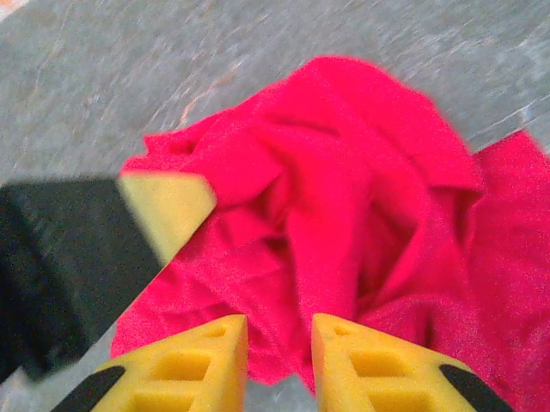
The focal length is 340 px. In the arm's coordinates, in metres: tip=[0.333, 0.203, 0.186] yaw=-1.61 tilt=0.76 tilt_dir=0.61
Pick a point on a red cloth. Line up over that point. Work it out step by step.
Red cloth: at (357, 214)
Going straight down, the gripper lands at: (369, 290)
Error right in the image ≈ -0.002 m
Error up in the image ≈ 0.039 m
Image right, in the arm's axes = (cos(yaw), sin(yaw)) = (cos(-1.61), sin(-1.61)) = (-0.039, -0.999)
Image up, in the arm's axes = (-sin(yaw), cos(yaw)) = (0.999, -0.039)
Move = error right * image right + error up * image up = -0.002 * (-0.039, -0.999) + 0.039 * (0.999, -0.039) = (0.039, 0.000) m
New position = tip + move = (0.333, 0.203) + (0.039, 0.000) = (0.372, 0.203) m
Distance to move = sqrt(0.039^2 + 0.000^2) = 0.039 m
Lined up to begin with (within 0.02 m)? 0.039 >= 0.02, so no
